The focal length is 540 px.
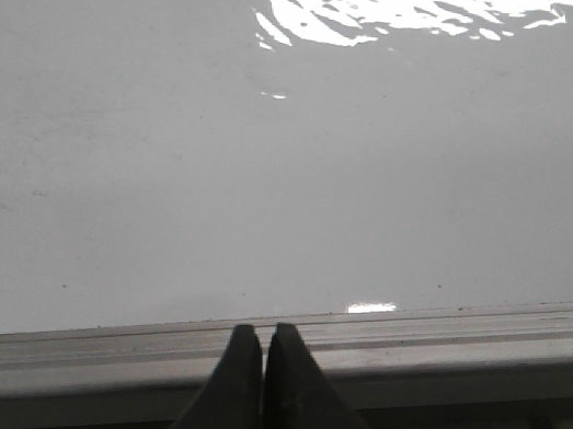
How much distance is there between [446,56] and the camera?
18.7 centimetres

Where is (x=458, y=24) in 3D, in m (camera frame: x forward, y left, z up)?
(0.188, -0.059, 0.065)

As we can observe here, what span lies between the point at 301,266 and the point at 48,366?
85mm

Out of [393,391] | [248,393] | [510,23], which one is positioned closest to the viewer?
[248,393]

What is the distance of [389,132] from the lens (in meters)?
0.184

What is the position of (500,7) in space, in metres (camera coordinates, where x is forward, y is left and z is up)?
(0.190, -0.073, 0.071)

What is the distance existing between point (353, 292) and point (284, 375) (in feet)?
0.296

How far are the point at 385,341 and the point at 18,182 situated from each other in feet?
0.434

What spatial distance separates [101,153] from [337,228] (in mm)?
84

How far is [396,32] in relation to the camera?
18.8cm

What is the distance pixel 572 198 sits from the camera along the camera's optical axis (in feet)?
0.597

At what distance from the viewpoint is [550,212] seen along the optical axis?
0.181 m

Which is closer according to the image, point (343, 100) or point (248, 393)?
point (248, 393)

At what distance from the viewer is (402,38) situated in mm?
187

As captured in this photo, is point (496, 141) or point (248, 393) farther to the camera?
point (496, 141)

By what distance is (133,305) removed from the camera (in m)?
0.176

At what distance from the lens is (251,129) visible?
0.183 m

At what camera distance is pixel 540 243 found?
0.590ft

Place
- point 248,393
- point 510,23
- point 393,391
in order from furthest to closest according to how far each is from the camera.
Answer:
point 510,23 > point 393,391 > point 248,393

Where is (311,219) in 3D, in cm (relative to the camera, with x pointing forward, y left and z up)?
(18.0, -0.8, -0.2)

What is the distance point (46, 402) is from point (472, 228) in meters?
0.143

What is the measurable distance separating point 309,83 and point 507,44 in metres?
0.068
